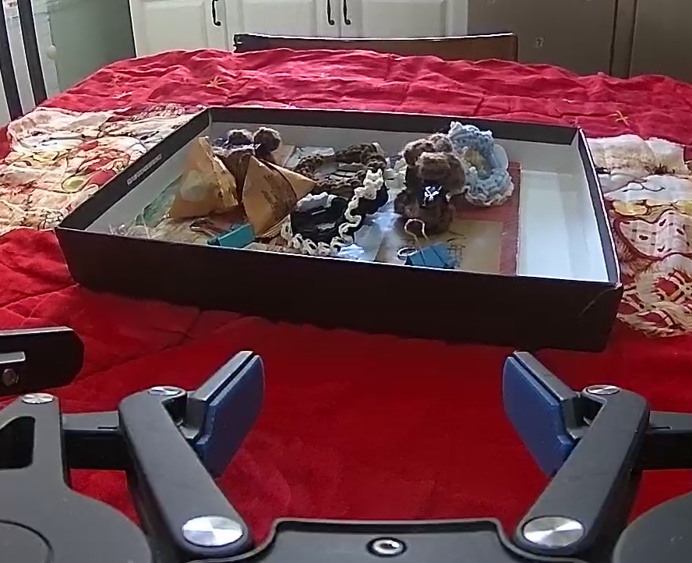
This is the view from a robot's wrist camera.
> Please report how much more distance separates the camera from the spot at pixel (601, 22) than from the spot at pixel (441, 387). (Unit: inches)
~40 inches
> Is the spot at pixel (241, 226) or is the spot at pixel (44, 363) the farther one from the camera?
The spot at pixel (241, 226)
> Could you estimate how far the spot at pixel (580, 110) is from the camera, in inches?
~21 inches
> So how far is the spot at pixel (601, 22) from the spot at pixel (441, 387), in inches?
~54 inches
> What's the distance to the spot at pixel (170, 249) from the camera position, in inches?
~12 inches
> Judge whether the spot at pixel (620, 248) lies more than 23 inches away from the camera.
Nope
> Not the pixel distance, the real one: how far is the spot at pixel (580, 110) from the spot at pixel (170, 249), in inches?
~17 inches
> Between the spot at pixel (241, 226) and the spot at pixel (620, 248), how far is it, in inches?
~10 inches
